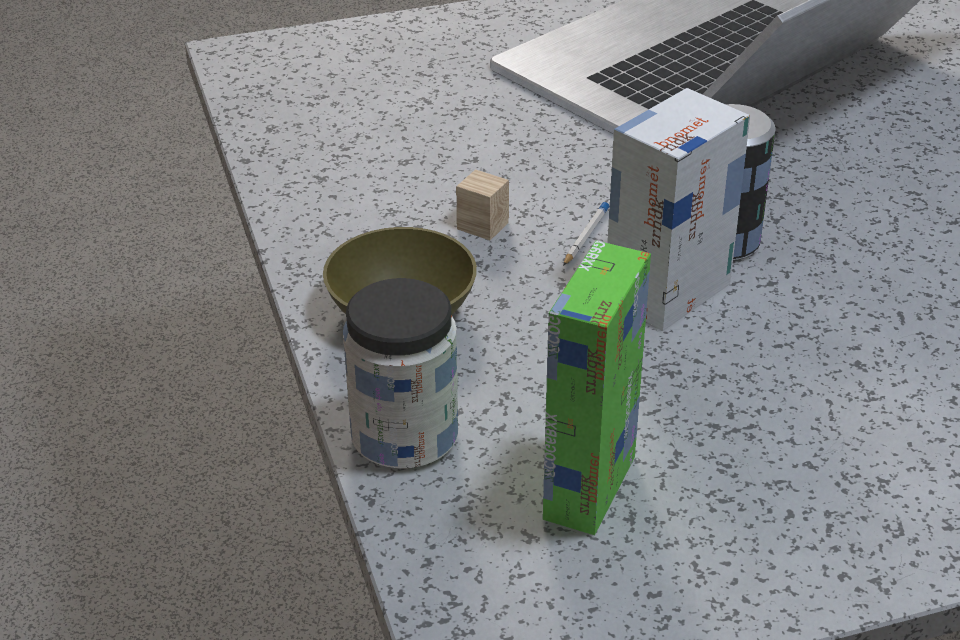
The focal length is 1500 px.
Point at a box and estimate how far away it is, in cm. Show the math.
Location: (679, 198)
Edge pixels: (657, 327), (686, 88)
Apparent size = sqrt((686 - 657)^2 + (327 - 88)^2) = 241 px
Actual size: about 19.3 cm
Depth = focal length * actual size / apparent size = 1500 * 19.3 / 241 = 120.1 cm
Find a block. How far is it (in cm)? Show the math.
Location: (482, 204)
Edge pixels: (482, 172), (482, 237)
Apparent size = 237 - 172 = 65 px
Actual size: about 5.7 cm
Depth = focal length * actual size / apparent size = 1500 * 5.7 / 65 = 131.5 cm
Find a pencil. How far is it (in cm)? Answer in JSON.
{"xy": [586, 232], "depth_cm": 132.5}
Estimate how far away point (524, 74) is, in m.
1.543
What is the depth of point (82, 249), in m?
2.520
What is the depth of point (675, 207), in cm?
115.2
